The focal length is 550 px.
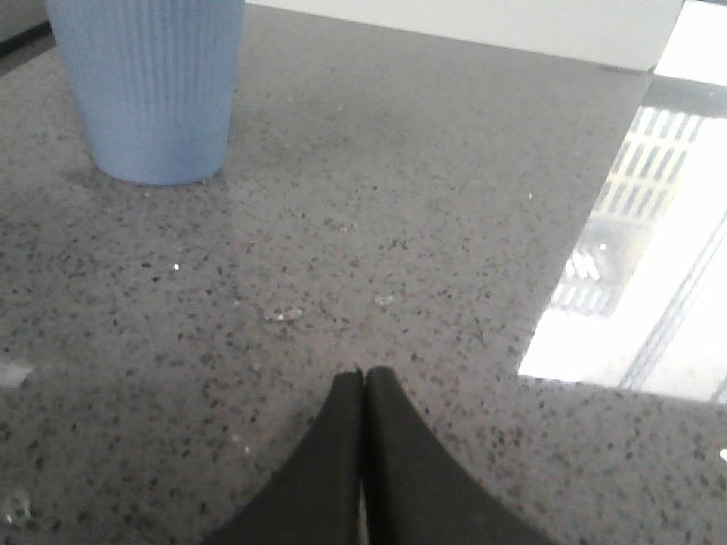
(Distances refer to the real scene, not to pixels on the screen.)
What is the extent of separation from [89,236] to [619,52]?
47.6 centimetres

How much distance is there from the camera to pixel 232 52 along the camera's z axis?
0.22 meters

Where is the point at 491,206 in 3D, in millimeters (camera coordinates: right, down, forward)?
(60, -27, 270)

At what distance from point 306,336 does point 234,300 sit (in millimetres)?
29

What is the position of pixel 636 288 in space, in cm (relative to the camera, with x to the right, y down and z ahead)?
(11.1, 1.2, 23.1)

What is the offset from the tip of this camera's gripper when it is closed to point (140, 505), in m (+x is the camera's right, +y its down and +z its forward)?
(-0.053, 0.024, 0.011)

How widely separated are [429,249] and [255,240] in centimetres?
7.1

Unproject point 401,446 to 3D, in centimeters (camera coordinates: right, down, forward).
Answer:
(0.5, 2.8, 8.3)

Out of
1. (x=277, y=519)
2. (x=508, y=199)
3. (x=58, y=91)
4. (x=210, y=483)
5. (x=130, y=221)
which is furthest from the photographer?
(x=58, y=91)

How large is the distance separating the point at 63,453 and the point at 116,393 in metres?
0.02

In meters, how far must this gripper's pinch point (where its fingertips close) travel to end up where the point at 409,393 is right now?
0.05

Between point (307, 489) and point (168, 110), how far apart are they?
181mm

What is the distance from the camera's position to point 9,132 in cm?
25.5

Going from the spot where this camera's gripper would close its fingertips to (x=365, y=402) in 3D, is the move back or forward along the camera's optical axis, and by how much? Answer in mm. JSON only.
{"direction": "back", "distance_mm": 19}

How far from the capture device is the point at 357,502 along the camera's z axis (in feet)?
0.23

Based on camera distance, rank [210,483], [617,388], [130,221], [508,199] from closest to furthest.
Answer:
[210,483] < [617,388] < [130,221] < [508,199]

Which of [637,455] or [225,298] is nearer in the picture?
[637,455]

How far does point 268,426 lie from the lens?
150mm

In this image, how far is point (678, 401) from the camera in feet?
0.60

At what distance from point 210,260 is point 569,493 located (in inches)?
5.42

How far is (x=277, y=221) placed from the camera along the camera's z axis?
0.23 meters

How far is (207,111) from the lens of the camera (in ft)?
0.74

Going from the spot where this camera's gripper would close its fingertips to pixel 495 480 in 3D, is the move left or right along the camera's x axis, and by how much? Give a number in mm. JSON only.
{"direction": "right", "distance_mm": 33}

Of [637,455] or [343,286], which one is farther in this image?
[343,286]

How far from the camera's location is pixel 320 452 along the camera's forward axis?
0.270 feet

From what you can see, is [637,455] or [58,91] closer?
[637,455]

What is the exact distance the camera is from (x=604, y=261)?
0.24 meters
